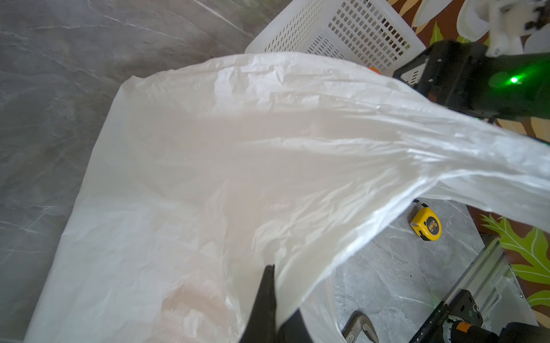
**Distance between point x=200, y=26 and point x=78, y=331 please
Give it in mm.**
It comes to 431 millimeters.

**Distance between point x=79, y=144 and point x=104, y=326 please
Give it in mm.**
It comes to 205 millimeters.

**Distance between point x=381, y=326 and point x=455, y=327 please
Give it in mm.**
It comes to 158 millimeters.

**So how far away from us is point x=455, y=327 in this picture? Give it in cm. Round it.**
It's roughly 37 centimeters from the lens.

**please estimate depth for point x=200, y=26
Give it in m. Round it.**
Maybe 0.35 meters.

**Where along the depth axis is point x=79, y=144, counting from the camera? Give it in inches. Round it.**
Maybe 10 inches.

